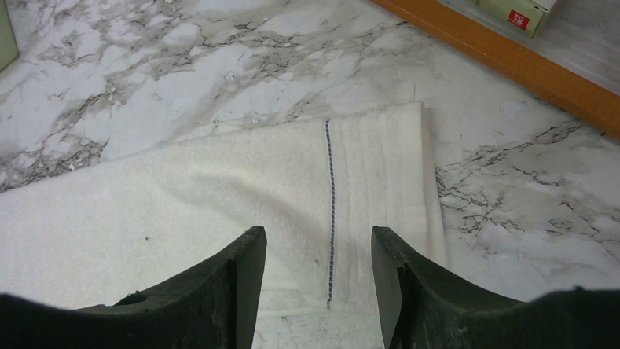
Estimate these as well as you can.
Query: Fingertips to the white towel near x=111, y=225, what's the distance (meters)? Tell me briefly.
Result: About 0.286 metres straight-line.
